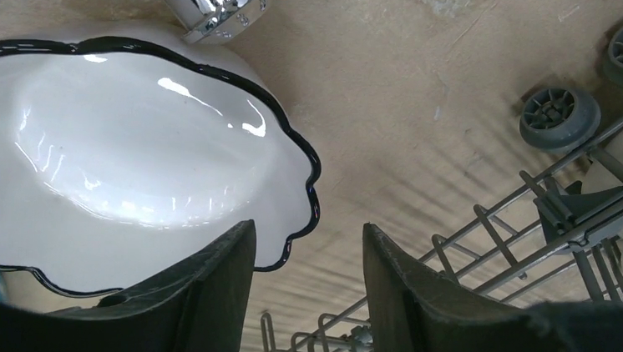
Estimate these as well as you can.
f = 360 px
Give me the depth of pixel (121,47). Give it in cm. 9.8 cm
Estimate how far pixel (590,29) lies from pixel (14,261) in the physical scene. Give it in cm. 27.9 cm
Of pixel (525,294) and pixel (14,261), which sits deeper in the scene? pixel (525,294)
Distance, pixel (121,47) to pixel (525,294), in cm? 42.2 cm
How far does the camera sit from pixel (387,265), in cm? 9.3 cm
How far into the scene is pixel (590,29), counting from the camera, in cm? 16.3 cm
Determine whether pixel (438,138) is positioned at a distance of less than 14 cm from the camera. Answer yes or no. no
